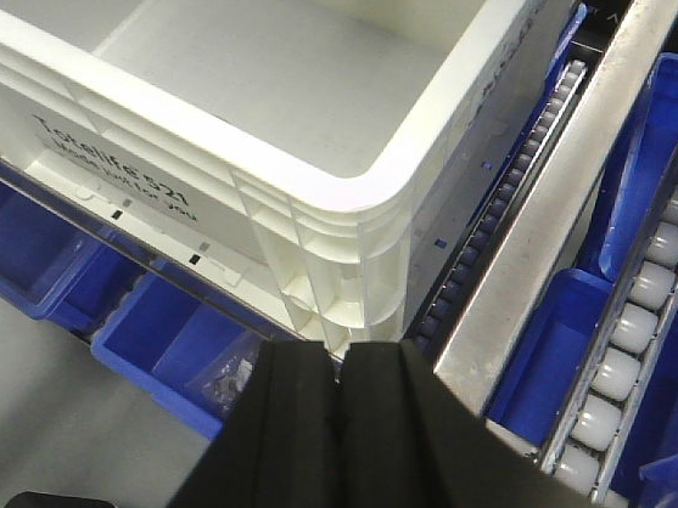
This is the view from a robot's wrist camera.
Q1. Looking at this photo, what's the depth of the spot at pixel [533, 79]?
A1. The spot at pixel [533, 79] lies at roughly 16.4 inches from the camera.

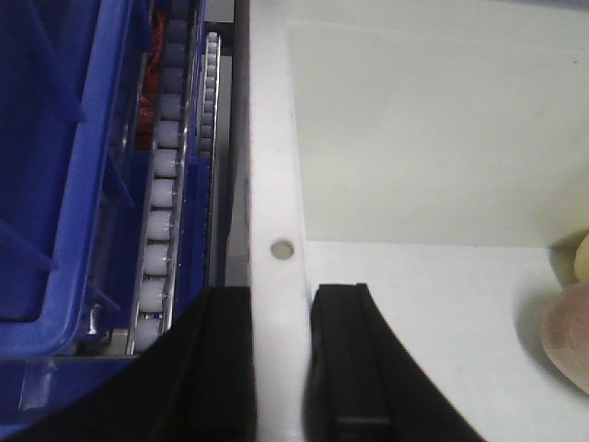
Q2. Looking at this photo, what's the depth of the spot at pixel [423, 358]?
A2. The spot at pixel [423, 358] lies at roughly 13.2 inches from the camera.

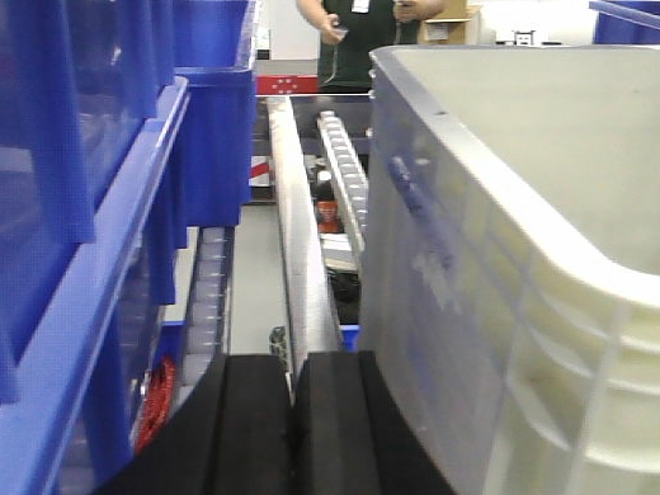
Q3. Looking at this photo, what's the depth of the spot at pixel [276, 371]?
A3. The spot at pixel [276, 371] lies at roughly 4.4 inches from the camera.

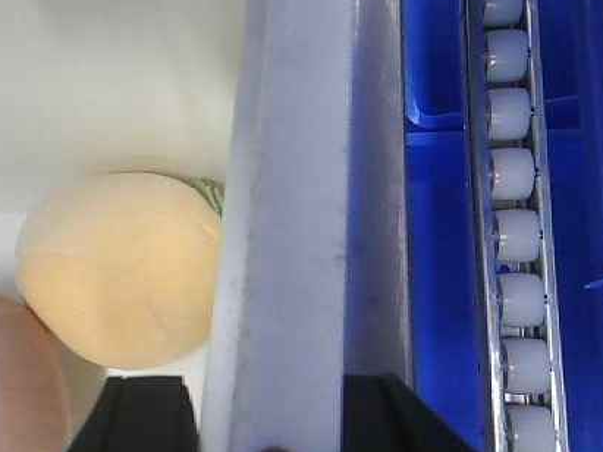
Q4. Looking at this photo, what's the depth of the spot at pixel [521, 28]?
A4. The spot at pixel [521, 28] lies at roughly 17.3 inches from the camera.

